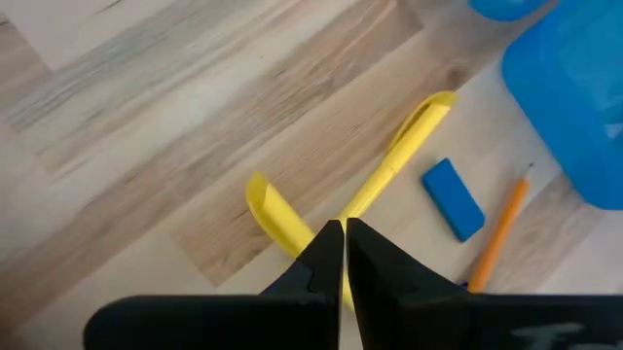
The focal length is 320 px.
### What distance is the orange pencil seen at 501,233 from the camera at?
approx. 20 cm

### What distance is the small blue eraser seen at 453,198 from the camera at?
approx. 19 cm

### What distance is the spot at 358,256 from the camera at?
approx. 8 cm

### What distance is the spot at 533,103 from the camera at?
approx. 20 cm

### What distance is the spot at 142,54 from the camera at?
approx. 16 cm

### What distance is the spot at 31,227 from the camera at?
approx. 15 cm

